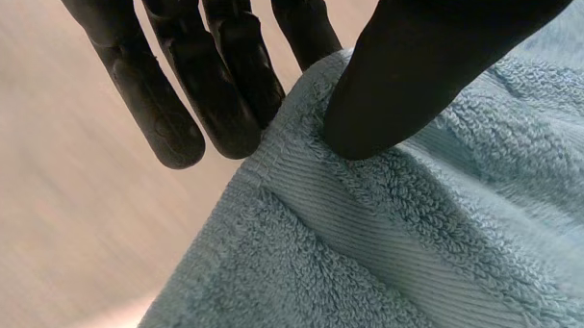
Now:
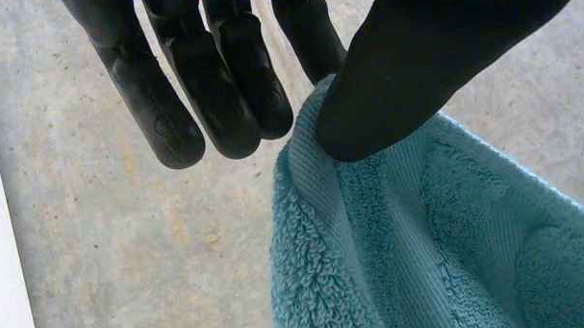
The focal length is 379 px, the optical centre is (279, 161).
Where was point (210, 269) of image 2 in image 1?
out of view
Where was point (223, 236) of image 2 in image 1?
[19, 57]
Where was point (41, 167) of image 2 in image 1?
out of view
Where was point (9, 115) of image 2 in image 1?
out of view
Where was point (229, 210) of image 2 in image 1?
[28, 25]
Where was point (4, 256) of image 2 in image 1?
out of view
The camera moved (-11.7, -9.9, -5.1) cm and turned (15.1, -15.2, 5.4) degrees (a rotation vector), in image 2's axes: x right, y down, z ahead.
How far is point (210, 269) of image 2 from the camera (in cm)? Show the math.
In image 1: out of view, so can't triangulate
Estimated depth ≈ 65.9 cm
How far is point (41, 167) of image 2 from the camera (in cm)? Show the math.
In image 1: out of view, so can't triangulate
Estimated depth ≈ 68.3 cm
